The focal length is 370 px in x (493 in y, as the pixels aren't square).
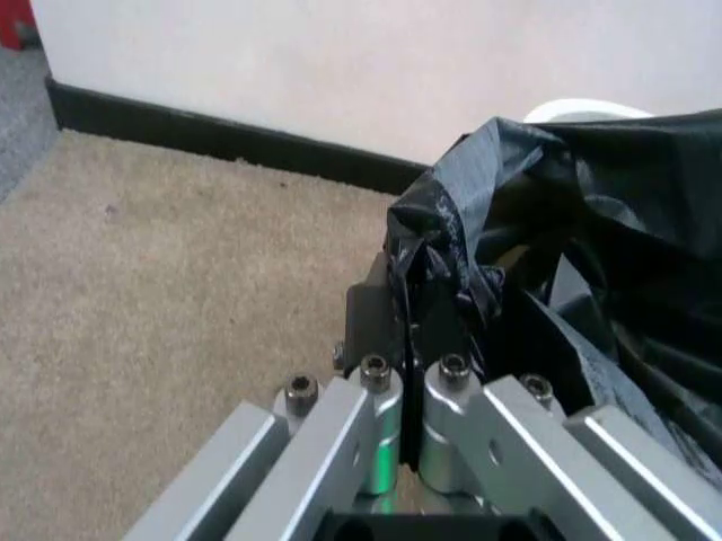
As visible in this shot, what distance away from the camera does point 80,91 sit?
53.1cm

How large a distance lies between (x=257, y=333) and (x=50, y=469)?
202mm

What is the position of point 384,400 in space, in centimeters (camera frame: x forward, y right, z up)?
(9.1, 0.6, -2.3)

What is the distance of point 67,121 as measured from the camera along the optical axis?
1.790 ft

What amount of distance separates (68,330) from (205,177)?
0.815 ft

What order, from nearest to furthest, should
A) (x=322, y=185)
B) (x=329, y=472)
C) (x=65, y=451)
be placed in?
(x=329, y=472) < (x=65, y=451) < (x=322, y=185)

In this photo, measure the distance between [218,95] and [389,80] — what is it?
25.6 centimetres

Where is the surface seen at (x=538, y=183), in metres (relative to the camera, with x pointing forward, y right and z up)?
(0.139, 0.068, 0.026)

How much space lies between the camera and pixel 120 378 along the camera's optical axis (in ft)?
1.195

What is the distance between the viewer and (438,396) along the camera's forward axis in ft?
0.297

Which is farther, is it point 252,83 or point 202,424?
point 252,83

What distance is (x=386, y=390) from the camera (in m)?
0.093

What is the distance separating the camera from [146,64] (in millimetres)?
518

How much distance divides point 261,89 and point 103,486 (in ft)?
1.375

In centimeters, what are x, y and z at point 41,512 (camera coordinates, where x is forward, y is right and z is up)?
(28.6, -25.1, -13.9)

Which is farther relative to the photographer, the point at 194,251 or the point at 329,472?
the point at 194,251

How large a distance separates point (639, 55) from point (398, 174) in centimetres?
36.1

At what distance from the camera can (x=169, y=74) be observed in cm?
52.6

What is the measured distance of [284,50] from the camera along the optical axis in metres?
0.510

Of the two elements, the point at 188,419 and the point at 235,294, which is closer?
the point at 188,419

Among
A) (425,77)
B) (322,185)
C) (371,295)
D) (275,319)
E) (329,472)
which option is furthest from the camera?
(322,185)

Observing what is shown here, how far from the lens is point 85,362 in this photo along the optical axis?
1.187 ft

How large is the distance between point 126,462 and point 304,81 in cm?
41.9
